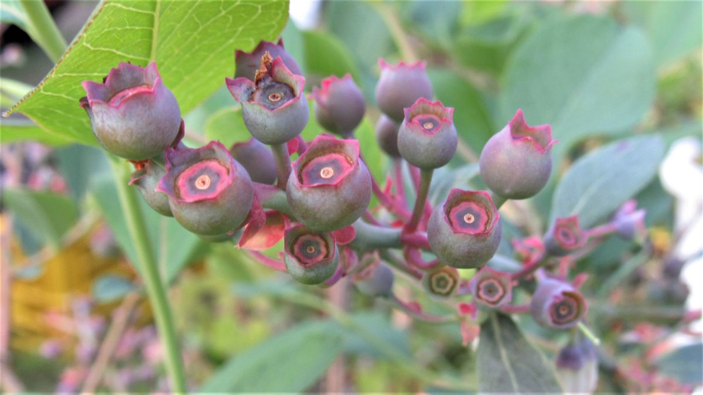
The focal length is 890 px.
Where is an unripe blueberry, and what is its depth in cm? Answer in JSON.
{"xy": [132, 112], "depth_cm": 9.5}
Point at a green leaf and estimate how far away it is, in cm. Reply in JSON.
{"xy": [580, 78], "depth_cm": 18.5}
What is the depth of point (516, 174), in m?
0.10
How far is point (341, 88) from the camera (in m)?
0.12
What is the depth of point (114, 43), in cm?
11.0
